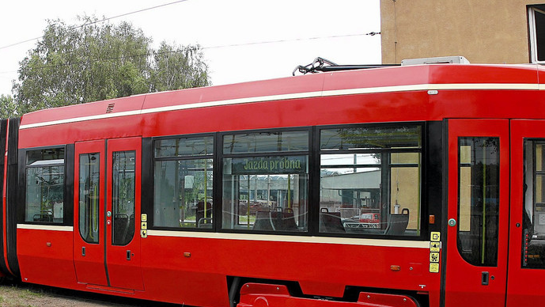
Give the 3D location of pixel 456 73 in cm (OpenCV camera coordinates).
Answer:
(205, -89, 729)

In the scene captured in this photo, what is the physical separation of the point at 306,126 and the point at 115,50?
120 ft

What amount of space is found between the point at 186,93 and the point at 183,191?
140 cm

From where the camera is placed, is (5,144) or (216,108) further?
(5,144)

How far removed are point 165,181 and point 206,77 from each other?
36.5 m

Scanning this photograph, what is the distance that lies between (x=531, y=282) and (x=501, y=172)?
1.21 m

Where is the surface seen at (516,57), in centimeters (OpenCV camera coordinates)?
(543, -213, 1461)

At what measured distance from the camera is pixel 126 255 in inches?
367

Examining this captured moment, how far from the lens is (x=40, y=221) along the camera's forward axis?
1070 cm

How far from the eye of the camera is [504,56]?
14.7 metres

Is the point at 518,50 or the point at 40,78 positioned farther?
the point at 40,78

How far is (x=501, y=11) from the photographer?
48.4 ft

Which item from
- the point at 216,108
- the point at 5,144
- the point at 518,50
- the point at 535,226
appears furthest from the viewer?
the point at 518,50

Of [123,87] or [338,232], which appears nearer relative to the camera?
[338,232]

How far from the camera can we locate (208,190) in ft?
28.0

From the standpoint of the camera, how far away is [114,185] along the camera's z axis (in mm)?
9617

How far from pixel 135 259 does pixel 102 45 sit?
35527 mm

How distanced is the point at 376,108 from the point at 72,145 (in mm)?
5384

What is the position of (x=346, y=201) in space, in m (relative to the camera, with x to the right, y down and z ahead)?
(0.88, 0.57, 7.57)

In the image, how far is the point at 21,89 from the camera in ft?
138

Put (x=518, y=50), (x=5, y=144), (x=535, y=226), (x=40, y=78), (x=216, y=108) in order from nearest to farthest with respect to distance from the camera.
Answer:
(x=535, y=226) → (x=216, y=108) → (x=5, y=144) → (x=518, y=50) → (x=40, y=78)

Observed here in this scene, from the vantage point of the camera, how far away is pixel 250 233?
8.13 m

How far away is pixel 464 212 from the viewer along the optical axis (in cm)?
706
